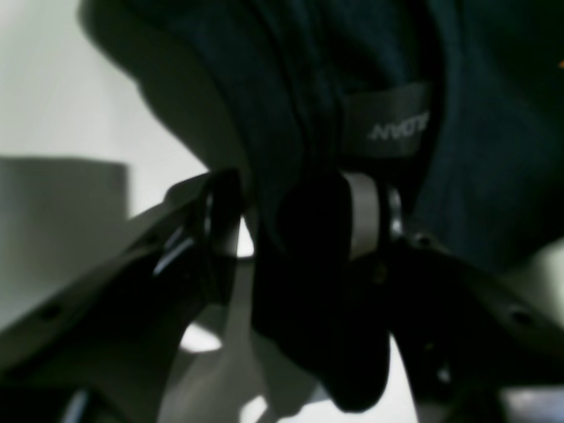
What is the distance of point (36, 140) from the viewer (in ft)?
0.388

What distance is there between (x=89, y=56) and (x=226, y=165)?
65 millimetres

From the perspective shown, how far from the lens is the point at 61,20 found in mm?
121

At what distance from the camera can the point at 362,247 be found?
86 mm

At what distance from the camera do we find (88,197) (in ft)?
0.404

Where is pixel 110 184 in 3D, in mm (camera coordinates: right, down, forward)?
(-66, -11, 126)

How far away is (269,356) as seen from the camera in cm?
14.3

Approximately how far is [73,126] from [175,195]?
44 millimetres

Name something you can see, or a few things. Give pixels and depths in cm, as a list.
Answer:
- neck label (389, 124): 13.3 cm
- T-shirt (500, 147): 15.0 cm

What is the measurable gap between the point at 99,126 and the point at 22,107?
0.025 metres

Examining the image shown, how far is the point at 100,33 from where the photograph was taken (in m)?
0.124

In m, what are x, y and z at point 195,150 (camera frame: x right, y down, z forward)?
(-0.036, -0.026, 0.136)

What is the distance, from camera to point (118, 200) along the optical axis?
127 mm

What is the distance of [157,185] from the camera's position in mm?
131

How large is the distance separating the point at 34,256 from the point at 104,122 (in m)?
0.055
